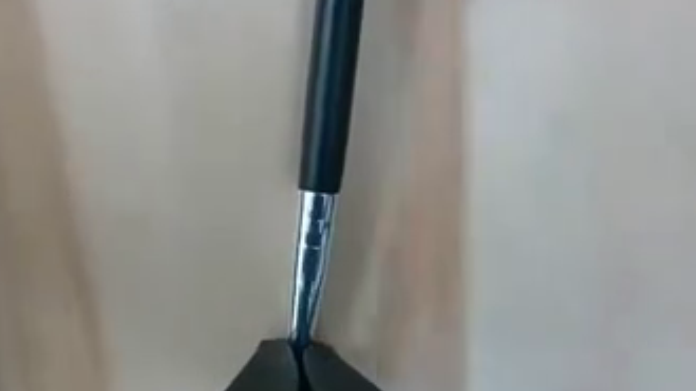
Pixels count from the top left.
- Distance of the metal ferrule at pixel (303, 324) from the lens in cm? Answer in JSON.
- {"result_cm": 9.3}
- Find the real distance, not the image one, between the metal ferrule at pixel (303, 324) and point (5, 13). Give it in cm. Answer in JSON.
- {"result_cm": 5.4}
- Looking at this photo, what's the depth of point (5, 13) in cm? Answer in JSON.
- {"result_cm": 7.8}
- Point (335, 246) — depth in cm? Answer in JSON.
- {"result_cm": 9.3}
- Estimate the distance that separates point (81, 34) and point (138, 85). Give it in cm. Answer in JSON.
- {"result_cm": 0.9}
- From where this photo was taken, how far away is point (138, 85) in cm? Answer in JSON.
- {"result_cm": 8.3}
- I'd like the distance from the camera to point (599, 96). Give it in cm. Answer in JSON.
- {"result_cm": 9.8}
- Camera distance of point (22, 203) in cm? Answer in JSON.
- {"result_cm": 8.2}
